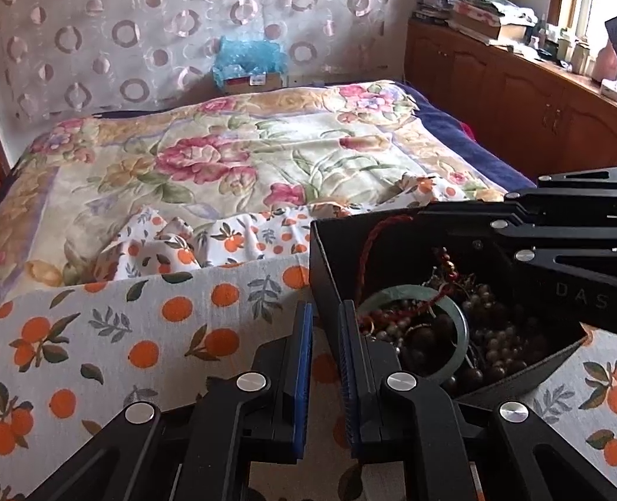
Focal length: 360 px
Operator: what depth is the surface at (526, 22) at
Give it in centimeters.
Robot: 125.2 centimeters
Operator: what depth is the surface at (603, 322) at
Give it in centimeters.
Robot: 9.2 centimeters
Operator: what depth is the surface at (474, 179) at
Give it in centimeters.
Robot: 87.7 centimeters
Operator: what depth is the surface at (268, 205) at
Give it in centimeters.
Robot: 77.6 centimeters
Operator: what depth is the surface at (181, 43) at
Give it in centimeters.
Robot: 156.6 centimeters
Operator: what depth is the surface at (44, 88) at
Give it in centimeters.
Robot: 140.9 centimeters
